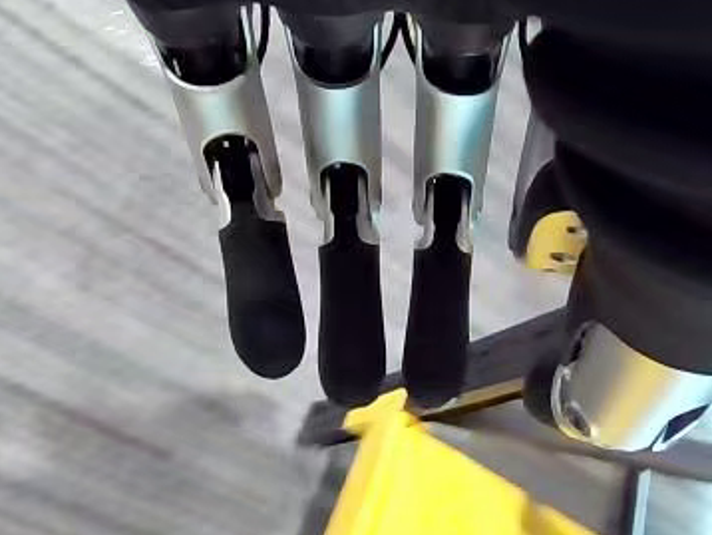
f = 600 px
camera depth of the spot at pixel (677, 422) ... 13.9 cm
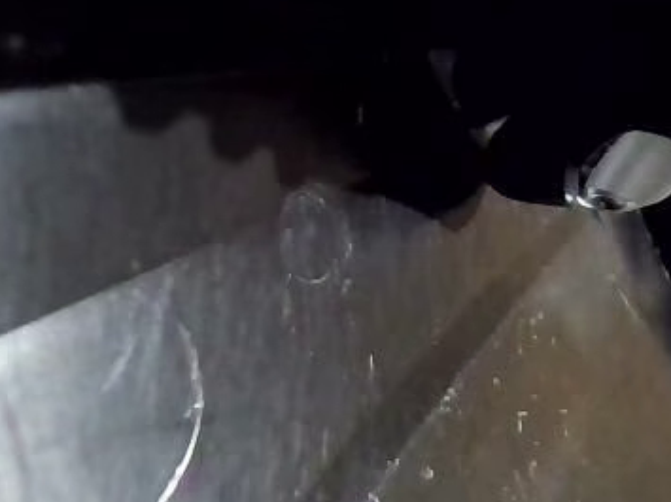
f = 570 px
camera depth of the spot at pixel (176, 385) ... 6.9 cm
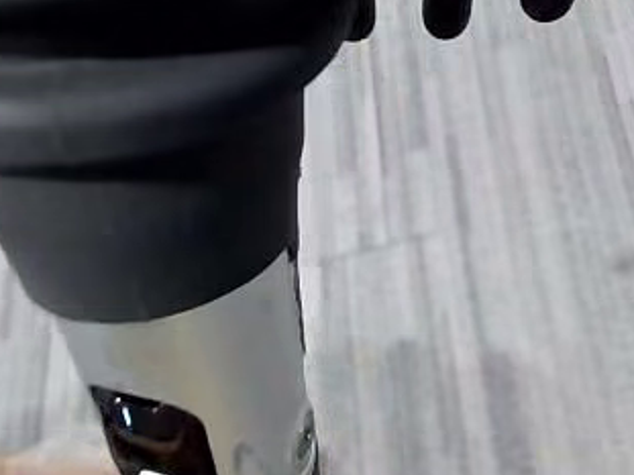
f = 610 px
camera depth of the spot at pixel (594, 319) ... 55.9 cm
